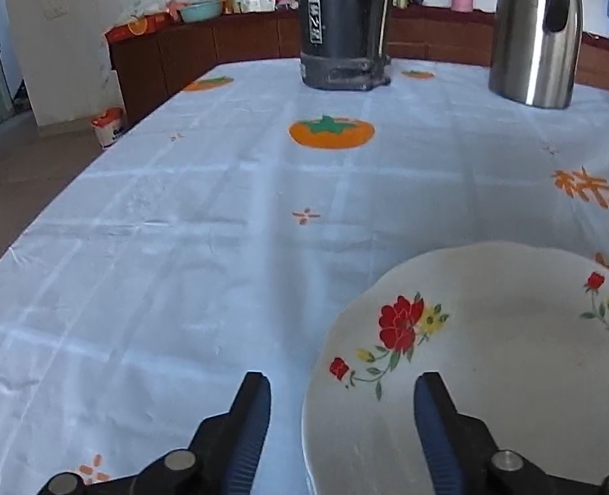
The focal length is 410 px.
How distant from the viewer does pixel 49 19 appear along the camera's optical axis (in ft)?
8.445

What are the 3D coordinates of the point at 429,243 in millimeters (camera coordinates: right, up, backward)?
(82, 3, -260)

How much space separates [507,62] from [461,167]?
278 millimetres

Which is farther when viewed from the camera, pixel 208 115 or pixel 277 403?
pixel 208 115

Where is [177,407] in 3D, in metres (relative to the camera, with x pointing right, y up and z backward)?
(-0.063, -0.076, -0.180)

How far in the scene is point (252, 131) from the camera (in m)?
0.437

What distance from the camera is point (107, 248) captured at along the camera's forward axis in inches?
11.55

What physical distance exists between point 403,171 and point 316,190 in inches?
3.10

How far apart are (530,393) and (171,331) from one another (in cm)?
18.9

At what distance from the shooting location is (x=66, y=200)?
0.372 meters

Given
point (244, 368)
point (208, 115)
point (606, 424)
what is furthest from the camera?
point (208, 115)

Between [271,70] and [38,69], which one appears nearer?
[271,70]

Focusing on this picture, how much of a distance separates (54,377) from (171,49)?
8.191 ft

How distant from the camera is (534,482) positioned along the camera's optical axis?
0.060 m

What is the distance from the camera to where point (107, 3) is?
243.2 centimetres

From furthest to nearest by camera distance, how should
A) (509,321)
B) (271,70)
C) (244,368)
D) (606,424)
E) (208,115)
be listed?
(271,70) → (208,115) → (244,368) → (509,321) → (606,424)

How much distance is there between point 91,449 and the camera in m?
0.162

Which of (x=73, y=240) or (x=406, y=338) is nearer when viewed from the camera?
(x=406, y=338)

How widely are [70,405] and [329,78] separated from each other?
494 mm

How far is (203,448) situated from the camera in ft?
0.268

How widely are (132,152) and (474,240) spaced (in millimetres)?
382

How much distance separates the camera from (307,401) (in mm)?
132

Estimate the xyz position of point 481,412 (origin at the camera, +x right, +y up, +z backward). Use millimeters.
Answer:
(74, -69, -148)
